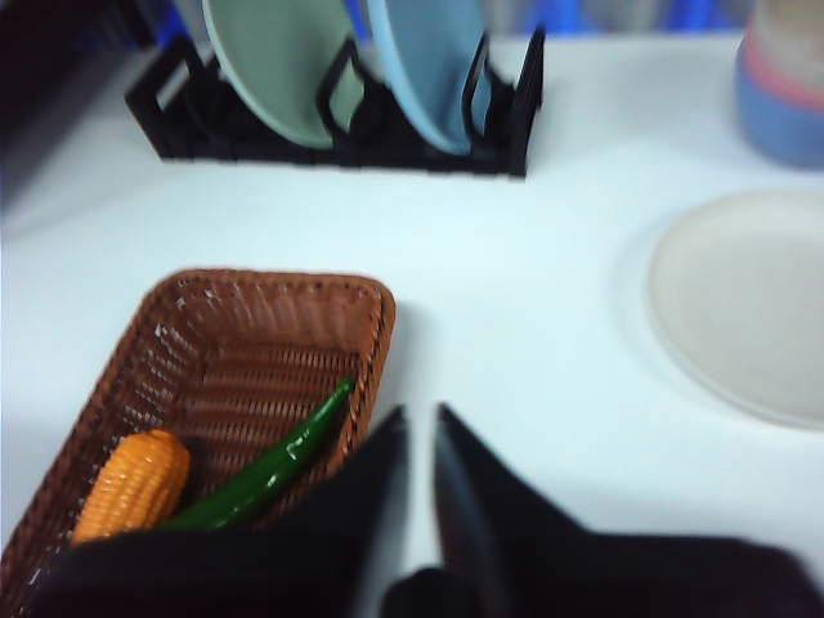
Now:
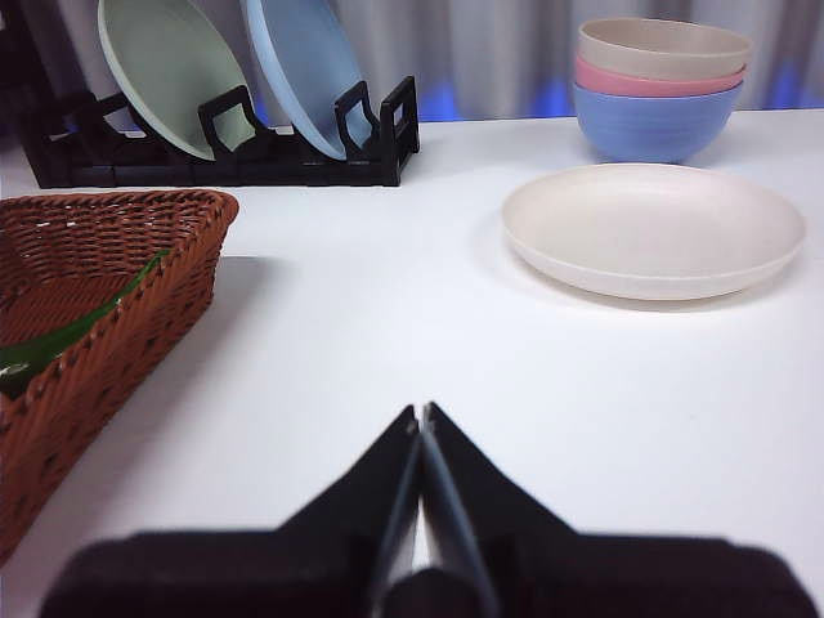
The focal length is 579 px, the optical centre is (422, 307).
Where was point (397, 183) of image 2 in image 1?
[523, 171]
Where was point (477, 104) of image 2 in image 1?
[609, 12]
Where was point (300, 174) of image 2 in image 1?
[422, 158]
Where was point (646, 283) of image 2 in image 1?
[797, 416]
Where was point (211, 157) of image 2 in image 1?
[330, 144]
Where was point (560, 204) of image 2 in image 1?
[709, 241]
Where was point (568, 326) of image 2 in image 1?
[710, 437]
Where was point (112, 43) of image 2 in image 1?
[225, 49]
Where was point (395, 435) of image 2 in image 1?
on the gripper
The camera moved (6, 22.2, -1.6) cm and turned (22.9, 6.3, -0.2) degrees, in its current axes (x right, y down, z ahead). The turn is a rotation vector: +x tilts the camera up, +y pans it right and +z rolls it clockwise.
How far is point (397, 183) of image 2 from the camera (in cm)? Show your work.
In image 1: (523, 171)
Lens distortion: small
Corrected for the turn = (523, 171) rotated by (-22.9, -6.3, 0.2) degrees = (457, 406)
Shift in y = 406 - 183 = 223 px
Pixels from centre = 406 - 307 = 99 px
Depth = (focal length * move down - pixels from centre * move ahead) / shift = (579 * 22.2 - 99 * (-1.6)) / 223 = (12853.8 - (-158.4)) / 223 = 13012.2 / 223 = 58.4 cm
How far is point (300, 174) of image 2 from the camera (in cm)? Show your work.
In image 1: (422, 158)
Lens distortion: small
Corrected for the turn = (422, 158) rotated by (-22.9, -6.3, 0.2) degrees = (358, 393)
Shift in y = 393 - 174 = 219 px
Pixels from centre = 393 - 307 = 86 px
Depth = (focal length * move down - pixels from centre * move ahead) / shift = (579 * 22.2 - 86 * (-1.6)) / 219 = (12853.8 - (-137.6)) / 219 = 12991.4 / 219 = 59.3 cm
